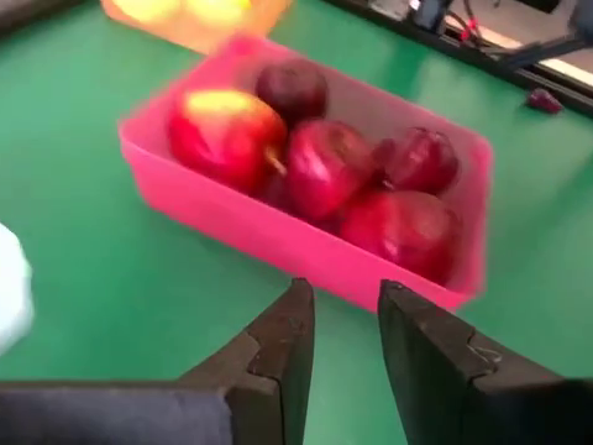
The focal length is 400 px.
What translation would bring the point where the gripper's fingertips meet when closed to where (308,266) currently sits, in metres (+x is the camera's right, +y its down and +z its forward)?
(-0.006, 0.010, 0.169)

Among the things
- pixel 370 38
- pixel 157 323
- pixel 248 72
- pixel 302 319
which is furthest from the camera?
pixel 370 38

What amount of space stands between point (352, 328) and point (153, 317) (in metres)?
0.14

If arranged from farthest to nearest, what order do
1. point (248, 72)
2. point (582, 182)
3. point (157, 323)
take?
point (582, 182) → point (248, 72) → point (157, 323)

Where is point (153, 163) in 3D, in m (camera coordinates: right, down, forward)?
(-0.091, -0.038, 0.260)

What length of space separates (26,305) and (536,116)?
63.2cm

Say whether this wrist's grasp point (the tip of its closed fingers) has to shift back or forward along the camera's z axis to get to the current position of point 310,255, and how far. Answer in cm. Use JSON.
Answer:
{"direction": "forward", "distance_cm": 15.7}

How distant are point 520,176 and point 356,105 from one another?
0.752ft

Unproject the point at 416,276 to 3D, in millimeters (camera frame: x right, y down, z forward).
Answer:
(72, 32, 238)

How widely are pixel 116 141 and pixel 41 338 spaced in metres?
0.18

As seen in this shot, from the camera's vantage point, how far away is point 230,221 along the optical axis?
0.908 feet

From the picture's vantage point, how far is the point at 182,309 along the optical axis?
0.27 m

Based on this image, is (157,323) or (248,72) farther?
(248,72)

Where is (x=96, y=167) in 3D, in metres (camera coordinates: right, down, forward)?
(-0.160, -0.044, 0.327)

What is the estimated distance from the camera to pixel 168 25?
17.39 inches

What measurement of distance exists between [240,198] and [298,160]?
0.06 metres

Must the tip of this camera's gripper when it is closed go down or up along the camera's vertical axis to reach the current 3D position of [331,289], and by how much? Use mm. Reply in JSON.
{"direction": "down", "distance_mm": 29}

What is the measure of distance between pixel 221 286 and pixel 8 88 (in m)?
0.27

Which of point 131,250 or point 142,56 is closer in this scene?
point 131,250

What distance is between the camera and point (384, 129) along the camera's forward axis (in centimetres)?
37.7

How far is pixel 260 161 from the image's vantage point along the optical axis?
29.6 centimetres

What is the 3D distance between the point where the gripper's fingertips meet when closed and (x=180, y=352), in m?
0.17

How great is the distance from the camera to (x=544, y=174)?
470mm

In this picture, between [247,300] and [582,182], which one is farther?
[582,182]

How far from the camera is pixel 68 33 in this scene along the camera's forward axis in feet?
1.40

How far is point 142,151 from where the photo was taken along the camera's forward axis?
256 millimetres

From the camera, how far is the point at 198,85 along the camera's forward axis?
1.059ft
